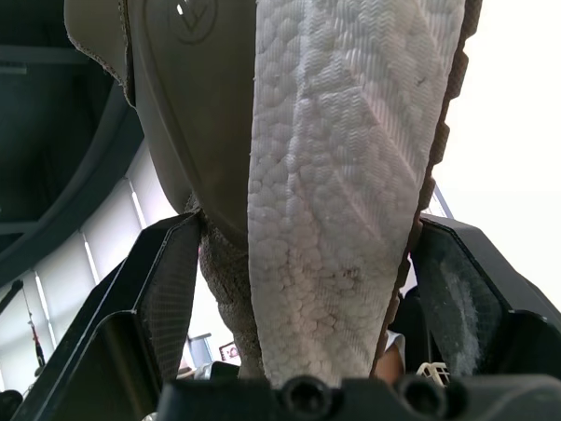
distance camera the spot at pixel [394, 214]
8.2 cm
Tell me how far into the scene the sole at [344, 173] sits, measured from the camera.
7.3 cm
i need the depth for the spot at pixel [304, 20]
6.7 cm
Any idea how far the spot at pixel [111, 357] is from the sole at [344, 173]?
5.4 cm
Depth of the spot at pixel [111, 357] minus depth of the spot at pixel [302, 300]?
-2.6 cm
